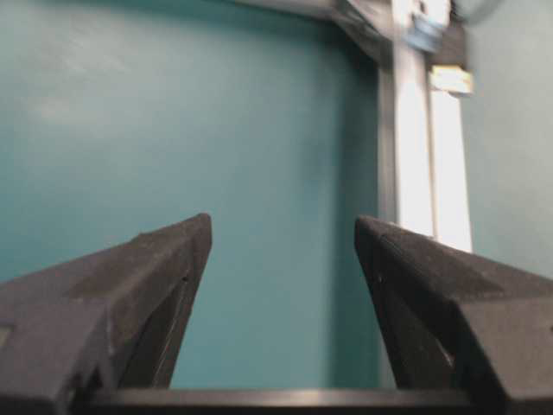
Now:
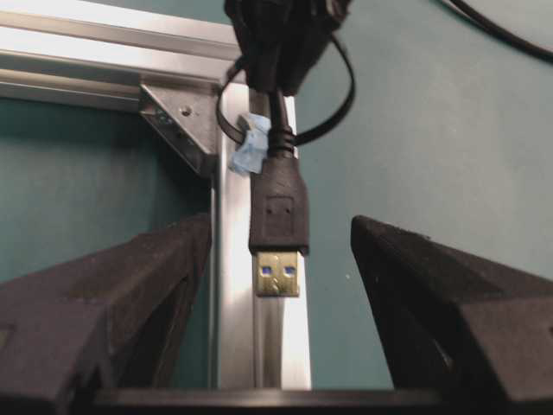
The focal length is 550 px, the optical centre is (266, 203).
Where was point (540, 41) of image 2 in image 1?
out of view
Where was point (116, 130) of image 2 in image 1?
[313, 31]
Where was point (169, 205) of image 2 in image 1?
[351, 80]
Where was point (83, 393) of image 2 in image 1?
on the gripper
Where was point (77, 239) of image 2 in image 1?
[294, 92]
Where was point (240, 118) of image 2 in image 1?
[410, 16]
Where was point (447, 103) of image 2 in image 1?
[545, 36]
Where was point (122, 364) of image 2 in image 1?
on the gripper
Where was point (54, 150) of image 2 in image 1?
[276, 38]
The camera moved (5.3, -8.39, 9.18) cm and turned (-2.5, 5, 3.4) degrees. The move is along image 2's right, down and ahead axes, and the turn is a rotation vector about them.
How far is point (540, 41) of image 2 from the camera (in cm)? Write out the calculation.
Match in image 1: out of view, so can't triangulate
Depth by eye ≈ 30.7 cm
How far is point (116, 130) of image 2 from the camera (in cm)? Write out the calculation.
Match in image 1: (313, 31)
Lens distortion: small
Corrected for the turn = (313, 31) rotated by (2.5, -5, -3.4) degrees = (254, 4)
Disparity in x = 254 - 116 = 138 px
Pixels from centre = 254 - 266 = -12 px
Depth = (focal length * move right - pixels from centre * move ahead) / disparity = (550 * 5.3 - (-12) * 9.18) / 138 = (2915 - (-110.16)) / 138 = 3025.16 / 138 = 21.9 cm
